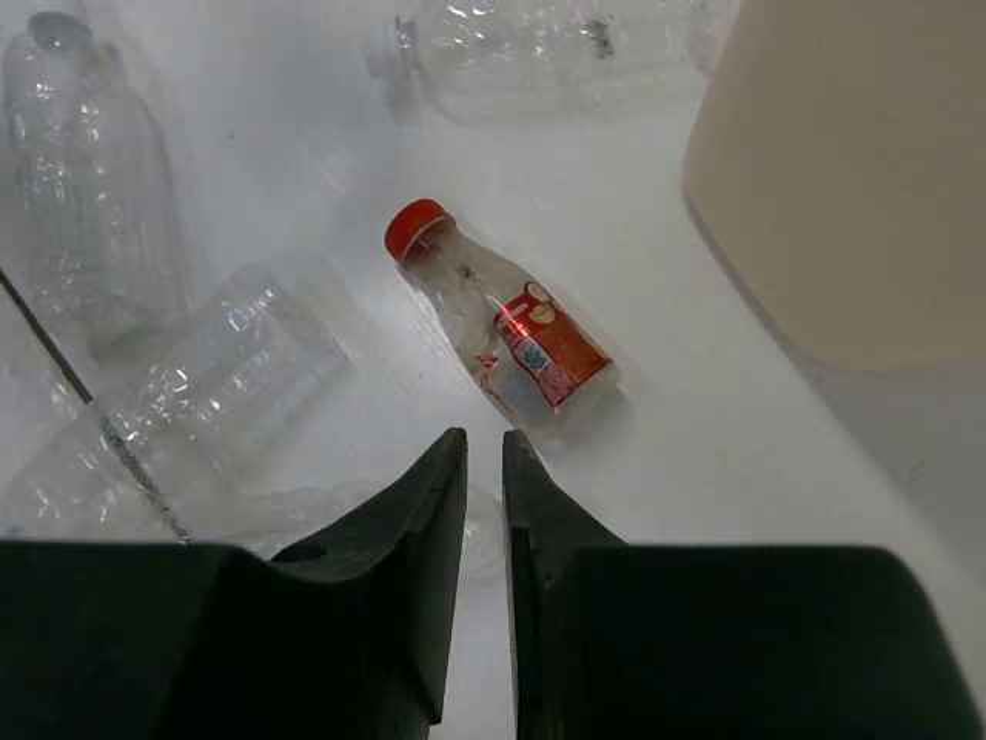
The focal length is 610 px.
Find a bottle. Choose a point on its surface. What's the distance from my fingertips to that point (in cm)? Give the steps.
Where the fingertips would meet: at (482, 443), depth ≈ 14.9 cm
Bottle: at (521, 347), depth ≈ 30.1 cm
Ahead = object depth - fingertip depth = 30.1 - 14.9 = 15.2 cm
Right of the fingertips ≈ 1.3 cm
Down from the fingertips ≈ -2.8 cm
Distance = √(ahead² + right² + down²) = √(15.2² + 1.3² + (-2.8)²) = 15.5 cm
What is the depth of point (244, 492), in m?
0.341
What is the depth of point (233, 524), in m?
0.338
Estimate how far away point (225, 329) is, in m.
0.358
